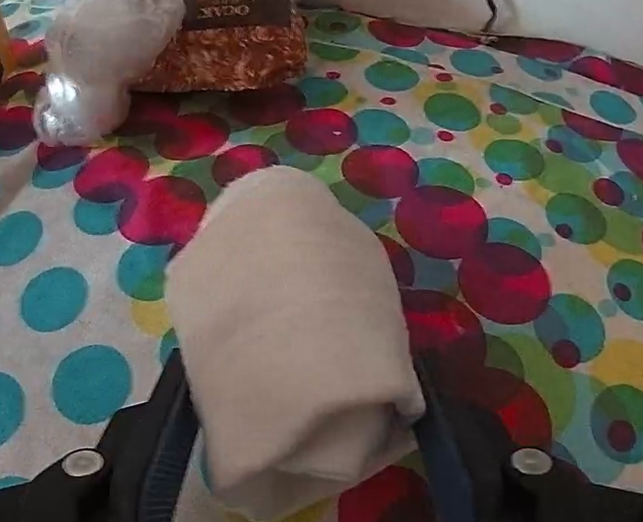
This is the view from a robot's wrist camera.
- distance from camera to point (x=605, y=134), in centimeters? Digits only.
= 20.1
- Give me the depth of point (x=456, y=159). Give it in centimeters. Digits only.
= 18.9
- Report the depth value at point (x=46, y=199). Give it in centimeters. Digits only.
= 17.5
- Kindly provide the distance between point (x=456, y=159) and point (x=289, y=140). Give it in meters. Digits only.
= 0.063
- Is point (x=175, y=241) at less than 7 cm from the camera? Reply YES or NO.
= NO
